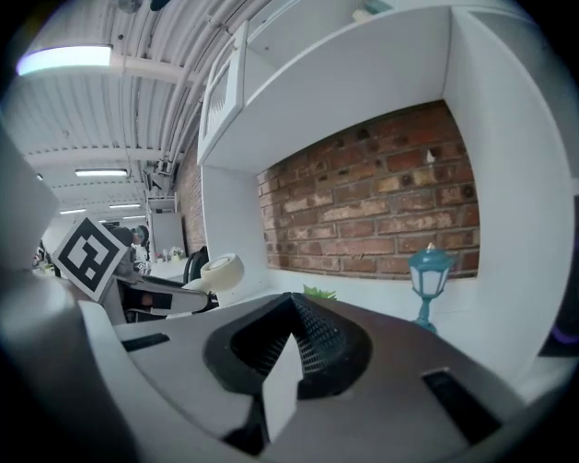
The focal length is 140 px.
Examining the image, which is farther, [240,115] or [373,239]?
[373,239]

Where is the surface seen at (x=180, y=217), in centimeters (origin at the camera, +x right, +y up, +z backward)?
(-194.2, 23.2, -212.0)

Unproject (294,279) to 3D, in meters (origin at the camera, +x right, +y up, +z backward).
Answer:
(0.017, -0.181, -0.513)

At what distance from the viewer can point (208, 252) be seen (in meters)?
0.442

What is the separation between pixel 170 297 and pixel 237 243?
40.1cm

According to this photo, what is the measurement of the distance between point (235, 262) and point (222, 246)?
0.302 meters

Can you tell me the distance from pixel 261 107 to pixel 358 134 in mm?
319

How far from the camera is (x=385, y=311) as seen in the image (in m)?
0.302

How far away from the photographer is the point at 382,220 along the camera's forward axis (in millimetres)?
371

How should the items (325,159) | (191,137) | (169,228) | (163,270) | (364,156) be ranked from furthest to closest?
(169,228), (191,137), (163,270), (325,159), (364,156)

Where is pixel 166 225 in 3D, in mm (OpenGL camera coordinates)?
(-2086, 76, -1908)

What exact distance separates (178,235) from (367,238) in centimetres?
273.8

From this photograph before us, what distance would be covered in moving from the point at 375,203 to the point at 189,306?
19.09 inches

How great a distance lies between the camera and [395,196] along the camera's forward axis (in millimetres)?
338

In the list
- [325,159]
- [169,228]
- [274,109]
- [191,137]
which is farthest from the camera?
[169,228]

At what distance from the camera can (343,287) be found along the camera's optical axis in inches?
15.15

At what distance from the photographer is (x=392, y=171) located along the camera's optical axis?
1.082ft

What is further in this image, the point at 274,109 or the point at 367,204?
the point at 367,204

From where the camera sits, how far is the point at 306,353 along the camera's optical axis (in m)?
0.084

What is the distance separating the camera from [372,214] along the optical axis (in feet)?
1.275

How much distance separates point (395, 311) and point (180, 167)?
3.723m

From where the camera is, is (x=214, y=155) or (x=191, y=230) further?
(x=191, y=230)

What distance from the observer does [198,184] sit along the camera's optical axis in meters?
1.477
